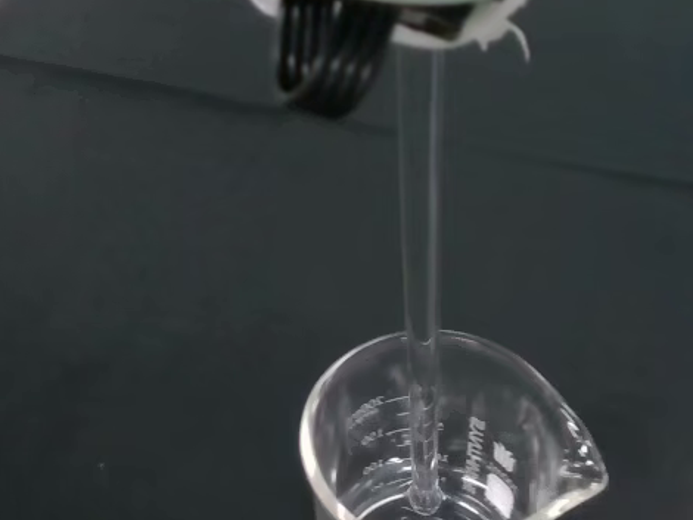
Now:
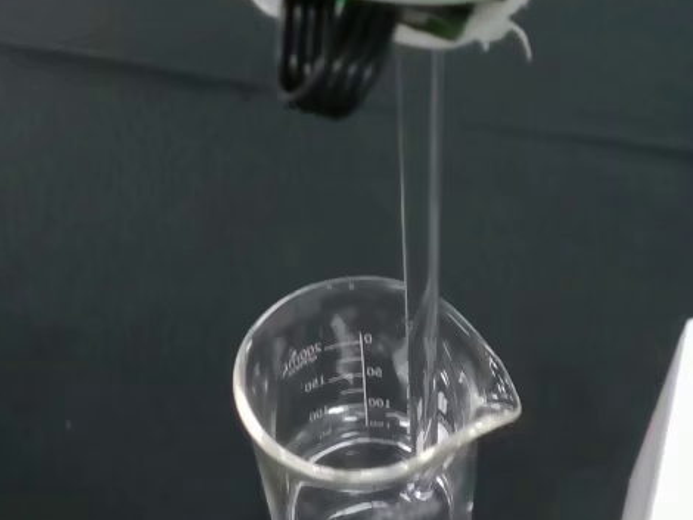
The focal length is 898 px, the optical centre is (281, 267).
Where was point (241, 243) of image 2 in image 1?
[276, 276]
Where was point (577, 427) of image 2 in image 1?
[634, 484]
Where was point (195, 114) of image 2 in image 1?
[226, 139]
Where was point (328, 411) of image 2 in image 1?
[384, 463]
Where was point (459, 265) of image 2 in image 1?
[504, 307]
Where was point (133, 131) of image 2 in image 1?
[163, 155]
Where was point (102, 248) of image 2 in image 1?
[132, 276]
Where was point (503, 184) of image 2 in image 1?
[547, 223]
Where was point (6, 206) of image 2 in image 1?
[32, 230]
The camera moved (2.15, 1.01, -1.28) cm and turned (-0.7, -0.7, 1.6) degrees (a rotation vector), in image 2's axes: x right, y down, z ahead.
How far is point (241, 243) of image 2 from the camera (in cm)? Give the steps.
Match in image 1: (276, 276)
Lens distortion: small
Corrected for the turn = (276, 276) rotated by (0.7, 0.7, -1.6) degrees = (287, 265)
Disparity in x = 287 − 241 = 46 px
Pixels from centre = 287 − 281 = 6 px
Depth = (focal length × move right − pixels from centre × move ahead) / disparity = (898 × 2.15 − 6 × (-1.28)) / 46 = (1930.7 − (-7.68)) / 46 = 1938.38 / 46 = 42.1 cm
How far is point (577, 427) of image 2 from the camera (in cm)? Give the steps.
Match in image 1: (634, 484)
Lens distortion: small
Corrected for the turn = (634, 484) rotated by (0.7, 0.7, -1.6) degrees = (652, 463)
Disparity in x = 652 − 577 = 75 px
Pixels from centre = 652 − 281 = 371 px
Depth = (focal length × move right − pixels from centre × move ahead) / disparity = (898 × 2.15 − 371 × (-1.28)) / 75 = (1930.7 − (-474.88)) / 75 = 2405.58 / 75 = 32.1 cm
